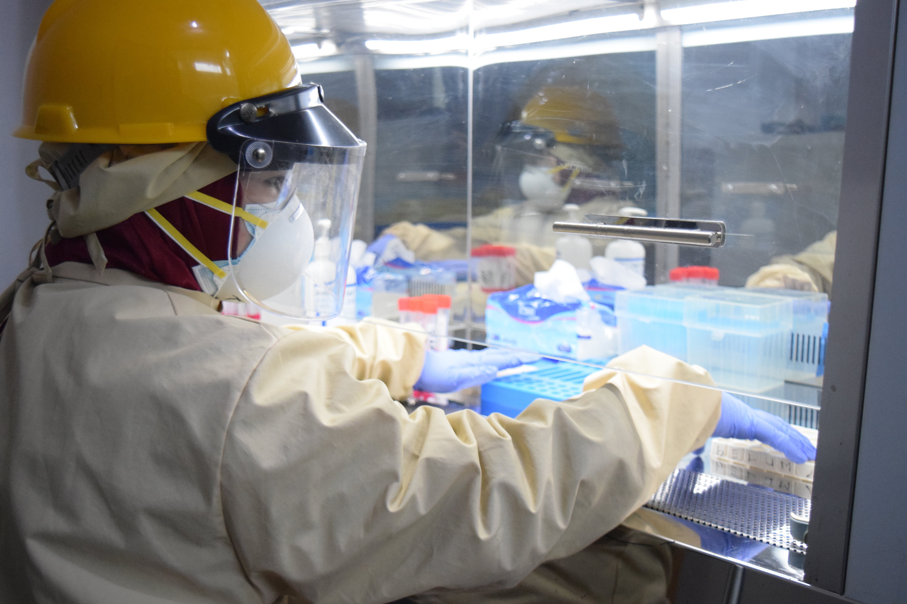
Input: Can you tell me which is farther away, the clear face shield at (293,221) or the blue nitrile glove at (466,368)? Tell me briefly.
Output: The blue nitrile glove, by depth.
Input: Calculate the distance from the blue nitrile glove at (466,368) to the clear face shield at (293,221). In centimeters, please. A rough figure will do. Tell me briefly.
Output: Approximately 40 centimeters.
